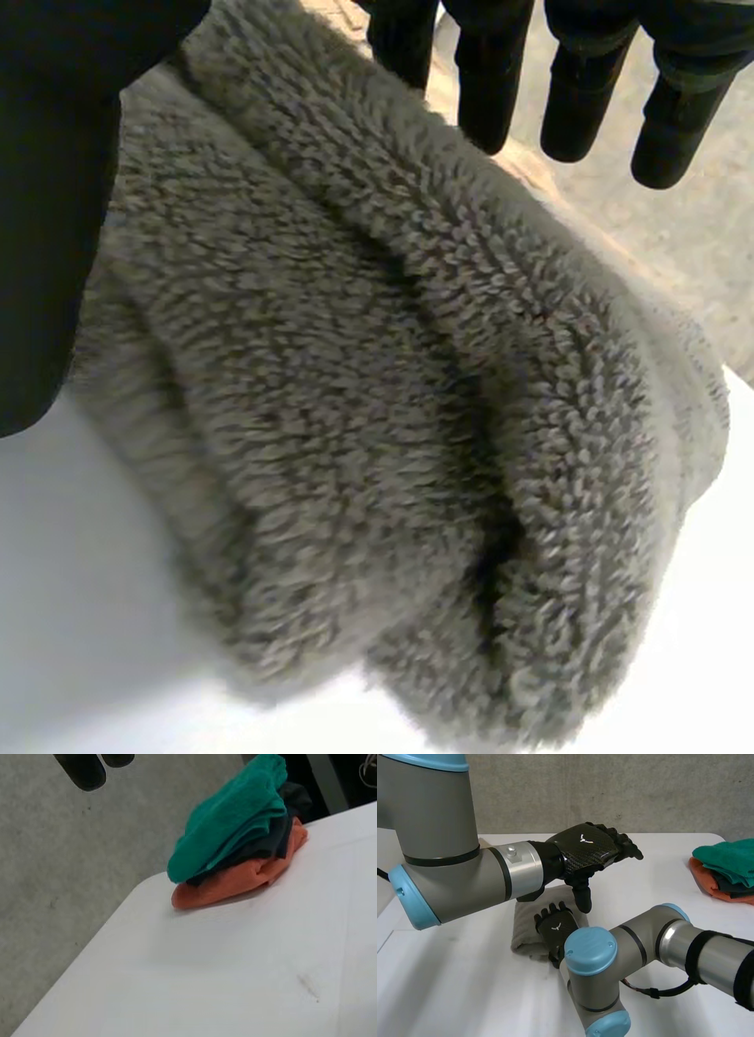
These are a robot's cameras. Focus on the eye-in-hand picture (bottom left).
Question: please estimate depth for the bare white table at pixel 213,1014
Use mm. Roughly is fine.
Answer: 424

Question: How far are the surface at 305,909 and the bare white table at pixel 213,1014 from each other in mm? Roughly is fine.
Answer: 175

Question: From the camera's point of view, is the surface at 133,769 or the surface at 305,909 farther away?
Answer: surface at 133,769

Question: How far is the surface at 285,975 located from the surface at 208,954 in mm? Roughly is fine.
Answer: 139

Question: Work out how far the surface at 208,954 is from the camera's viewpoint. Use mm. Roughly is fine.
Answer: 526

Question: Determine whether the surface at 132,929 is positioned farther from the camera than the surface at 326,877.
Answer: Yes.

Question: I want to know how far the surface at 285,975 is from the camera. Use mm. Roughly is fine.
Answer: 409

